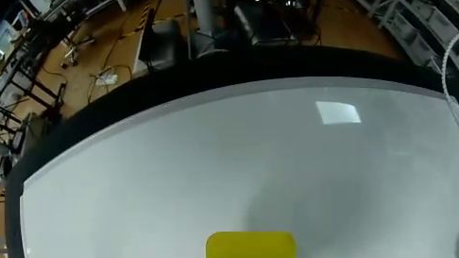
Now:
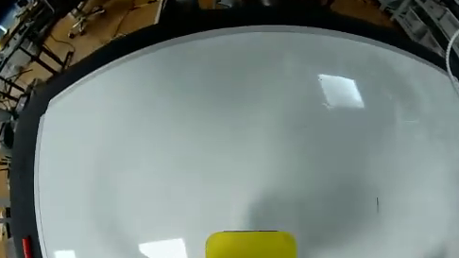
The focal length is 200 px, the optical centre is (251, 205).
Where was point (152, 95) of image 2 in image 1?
[94, 208]
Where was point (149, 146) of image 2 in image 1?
out of view
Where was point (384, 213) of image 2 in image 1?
out of view
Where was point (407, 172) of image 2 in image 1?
out of view
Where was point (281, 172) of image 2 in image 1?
out of view
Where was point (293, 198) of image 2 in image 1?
out of view
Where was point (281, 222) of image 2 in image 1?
out of view
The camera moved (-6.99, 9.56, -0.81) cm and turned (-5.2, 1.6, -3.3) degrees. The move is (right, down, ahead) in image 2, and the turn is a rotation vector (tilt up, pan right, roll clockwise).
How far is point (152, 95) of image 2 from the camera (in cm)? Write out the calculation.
In image 1: (94, 208)
Lens distortion: too large to triangulate
Estimated depth ≈ 17.1 cm
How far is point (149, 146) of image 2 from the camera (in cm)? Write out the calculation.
In image 1: out of view, so can't triangulate
Estimated depth ≈ 17.2 cm
